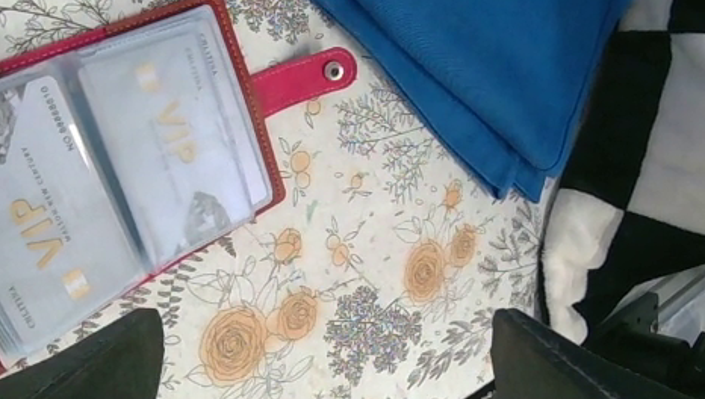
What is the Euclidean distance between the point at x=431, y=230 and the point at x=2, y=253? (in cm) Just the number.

26.2

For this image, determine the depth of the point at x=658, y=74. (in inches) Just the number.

20.1

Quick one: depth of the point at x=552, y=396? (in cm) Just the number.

10.7

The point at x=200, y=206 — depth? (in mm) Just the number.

285

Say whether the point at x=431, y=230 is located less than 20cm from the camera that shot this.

no

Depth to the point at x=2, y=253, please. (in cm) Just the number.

22.5

